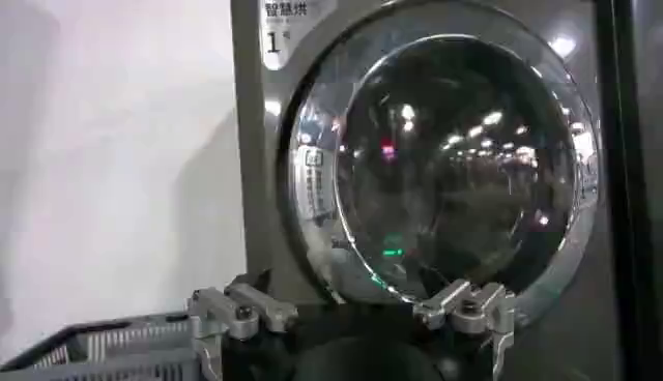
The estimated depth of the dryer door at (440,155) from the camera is 60.9 cm.
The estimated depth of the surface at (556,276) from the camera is 57.7 cm.
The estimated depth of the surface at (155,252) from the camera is 113.2 cm.
